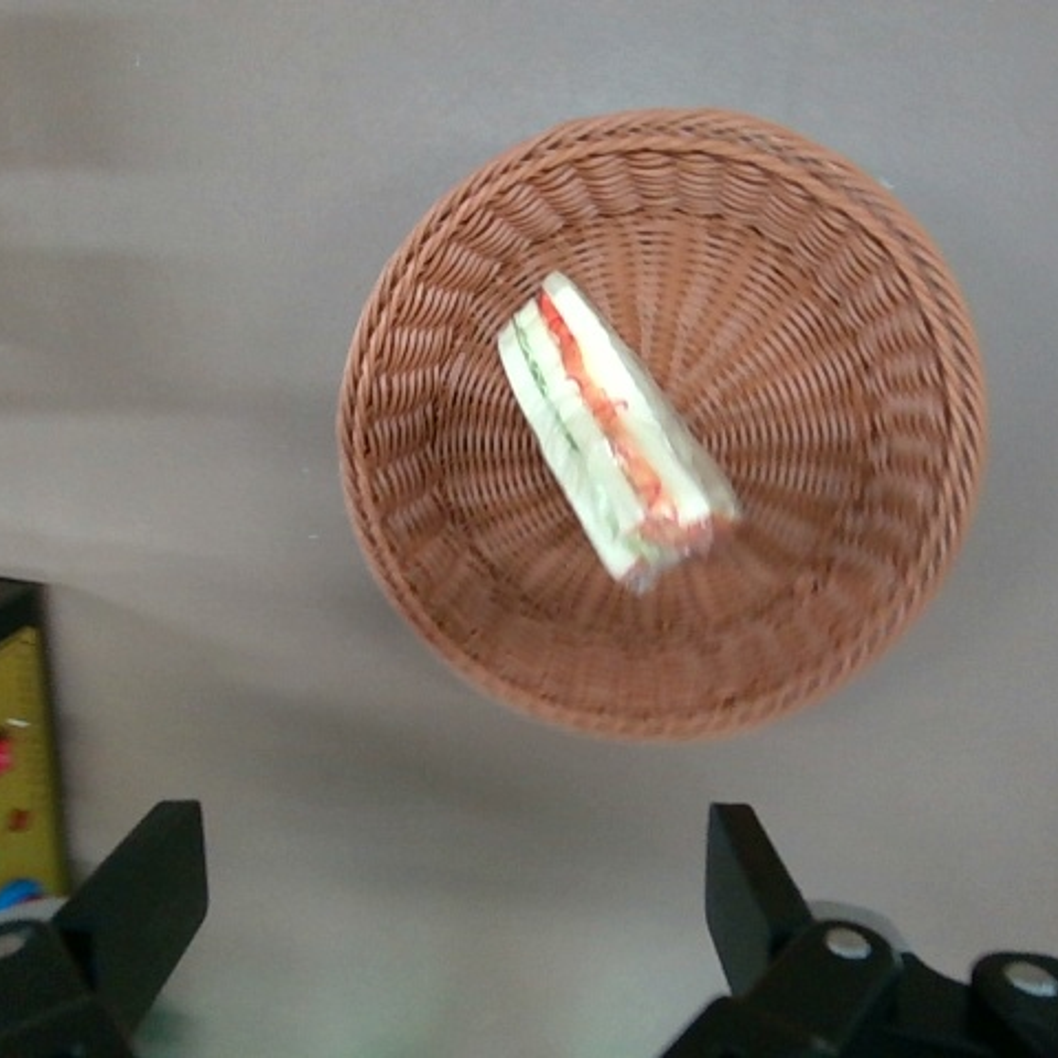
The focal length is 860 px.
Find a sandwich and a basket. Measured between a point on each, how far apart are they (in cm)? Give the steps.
Sandwich: pixel (616, 433), depth ≈ 35.2 cm
Basket: pixel (854, 265), depth ≈ 37.4 cm
Difference across the image ≈ 13.2 cm
Depth difference = 37.4 − 35.2 = 2.2 cm
Distance = √(difference across the image² + depth difference²) = √(13.2² + 2.2²) = 13.4 cm
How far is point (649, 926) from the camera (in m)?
0.54
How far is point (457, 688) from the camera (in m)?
0.51
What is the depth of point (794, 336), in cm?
40.7
